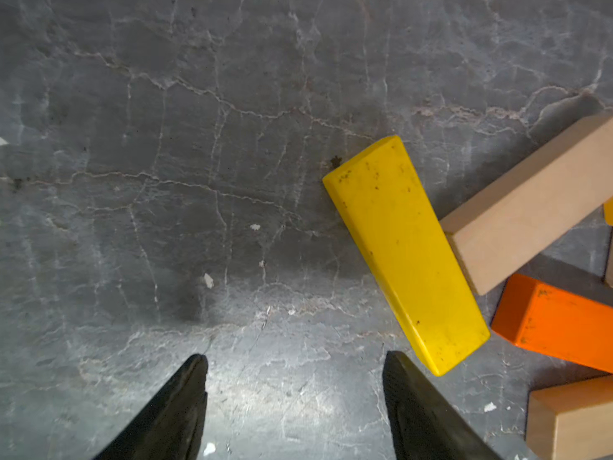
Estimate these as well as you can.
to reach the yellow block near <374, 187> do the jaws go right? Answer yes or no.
yes
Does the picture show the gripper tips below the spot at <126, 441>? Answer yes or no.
no
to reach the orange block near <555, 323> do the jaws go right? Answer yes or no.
yes
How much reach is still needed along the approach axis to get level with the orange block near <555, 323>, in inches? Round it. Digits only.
1
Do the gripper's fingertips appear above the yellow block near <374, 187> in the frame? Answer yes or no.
no
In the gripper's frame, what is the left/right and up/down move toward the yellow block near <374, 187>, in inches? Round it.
right 1 and up 2
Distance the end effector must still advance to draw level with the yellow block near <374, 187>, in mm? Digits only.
31
